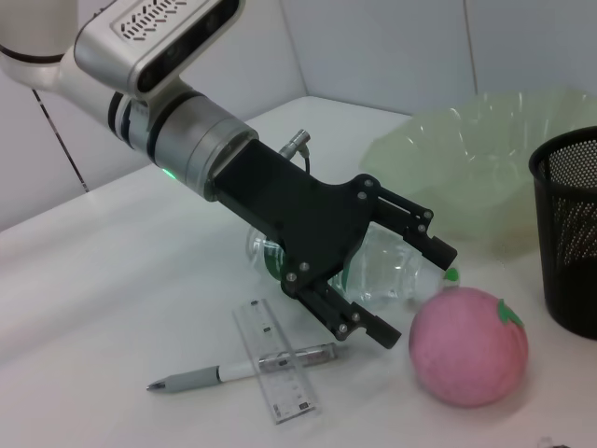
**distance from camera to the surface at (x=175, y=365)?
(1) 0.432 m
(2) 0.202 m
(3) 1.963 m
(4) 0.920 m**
(1)

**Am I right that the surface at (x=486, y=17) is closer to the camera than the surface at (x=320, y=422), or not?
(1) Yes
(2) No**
(2)

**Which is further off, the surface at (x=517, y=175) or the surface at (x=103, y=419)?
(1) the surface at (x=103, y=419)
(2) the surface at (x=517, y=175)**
(2)

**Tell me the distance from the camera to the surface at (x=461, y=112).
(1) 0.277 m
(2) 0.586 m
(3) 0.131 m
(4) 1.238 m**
(2)

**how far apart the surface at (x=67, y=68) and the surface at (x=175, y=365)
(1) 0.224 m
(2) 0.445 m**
(1)

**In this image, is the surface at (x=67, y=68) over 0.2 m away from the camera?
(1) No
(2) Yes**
(2)

